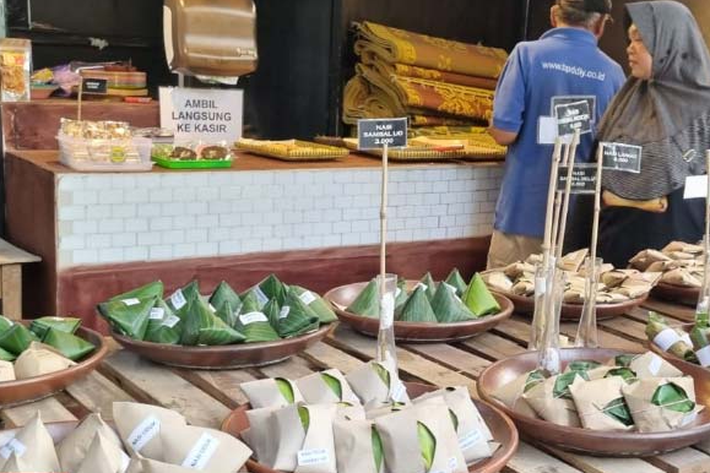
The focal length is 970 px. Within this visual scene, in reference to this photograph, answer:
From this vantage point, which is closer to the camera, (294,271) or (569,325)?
(569,325)

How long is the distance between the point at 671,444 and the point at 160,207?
2.18 metres

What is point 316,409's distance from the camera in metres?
1.39

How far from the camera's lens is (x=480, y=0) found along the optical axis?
6.37 m

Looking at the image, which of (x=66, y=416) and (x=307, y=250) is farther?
(x=307, y=250)

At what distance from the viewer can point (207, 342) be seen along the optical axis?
76.8 inches

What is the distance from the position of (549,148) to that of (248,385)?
2.43 m

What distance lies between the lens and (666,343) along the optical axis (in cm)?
206

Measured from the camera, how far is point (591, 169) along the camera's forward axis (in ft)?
7.02

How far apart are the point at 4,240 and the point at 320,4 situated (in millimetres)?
2784

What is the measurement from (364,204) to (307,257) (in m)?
0.31

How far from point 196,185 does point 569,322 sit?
1.52 m

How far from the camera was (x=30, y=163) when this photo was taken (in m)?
3.44

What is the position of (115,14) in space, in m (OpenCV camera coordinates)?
(-1.74, -1.62, 7.12)

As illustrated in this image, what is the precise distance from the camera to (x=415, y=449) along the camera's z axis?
134 cm

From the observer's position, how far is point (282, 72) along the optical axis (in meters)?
6.28

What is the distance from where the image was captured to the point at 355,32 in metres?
5.79

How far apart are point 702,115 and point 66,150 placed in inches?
85.3

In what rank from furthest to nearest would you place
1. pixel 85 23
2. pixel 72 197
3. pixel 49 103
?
pixel 85 23 → pixel 49 103 → pixel 72 197

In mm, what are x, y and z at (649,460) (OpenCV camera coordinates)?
(489, 372, 1590)

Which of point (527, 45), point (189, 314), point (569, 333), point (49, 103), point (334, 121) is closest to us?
point (189, 314)

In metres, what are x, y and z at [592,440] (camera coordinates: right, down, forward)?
(0.39, 0.33, 1.55)

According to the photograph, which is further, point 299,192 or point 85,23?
point 85,23
